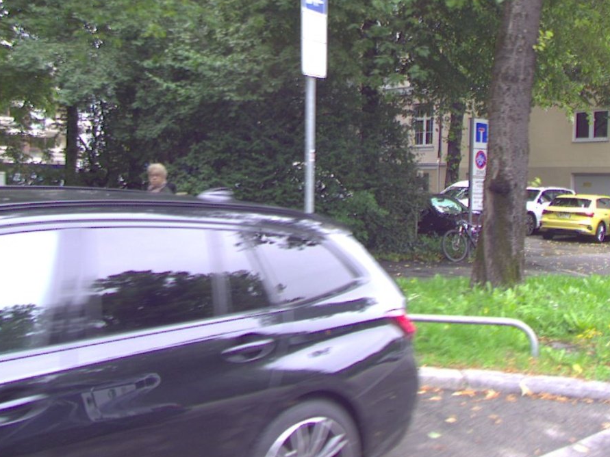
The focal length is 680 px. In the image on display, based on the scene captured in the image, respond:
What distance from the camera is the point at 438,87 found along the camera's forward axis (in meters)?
16.5

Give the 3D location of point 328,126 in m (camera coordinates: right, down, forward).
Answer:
(0.45, -1.96, 13.52)

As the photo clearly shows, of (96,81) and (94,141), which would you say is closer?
(96,81)

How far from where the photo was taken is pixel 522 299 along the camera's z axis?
7541 mm

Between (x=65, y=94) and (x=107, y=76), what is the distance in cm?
97

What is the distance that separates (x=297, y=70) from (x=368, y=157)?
2457 mm

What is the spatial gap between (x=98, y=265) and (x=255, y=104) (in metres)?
9.64

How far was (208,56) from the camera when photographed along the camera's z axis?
12342 mm

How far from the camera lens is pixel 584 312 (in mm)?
7079

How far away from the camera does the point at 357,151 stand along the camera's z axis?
1359cm

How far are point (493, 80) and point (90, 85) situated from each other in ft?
27.2

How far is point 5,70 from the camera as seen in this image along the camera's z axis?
15282 millimetres

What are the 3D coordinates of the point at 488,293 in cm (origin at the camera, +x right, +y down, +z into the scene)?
(195, 67, 756)

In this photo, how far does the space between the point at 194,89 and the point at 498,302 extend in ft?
25.4

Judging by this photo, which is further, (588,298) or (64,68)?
(64,68)

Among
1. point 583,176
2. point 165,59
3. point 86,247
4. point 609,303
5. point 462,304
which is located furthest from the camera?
point 583,176

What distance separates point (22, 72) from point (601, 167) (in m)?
25.4

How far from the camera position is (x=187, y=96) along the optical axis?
13203mm

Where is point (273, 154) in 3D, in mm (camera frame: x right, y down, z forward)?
(-627, -1391, 13100)

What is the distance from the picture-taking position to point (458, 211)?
14571mm

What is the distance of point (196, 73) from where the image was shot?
13194mm

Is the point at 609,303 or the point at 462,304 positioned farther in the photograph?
the point at 609,303

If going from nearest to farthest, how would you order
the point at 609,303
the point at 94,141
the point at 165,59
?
1. the point at 609,303
2. the point at 165,59
3. the point at 94,141
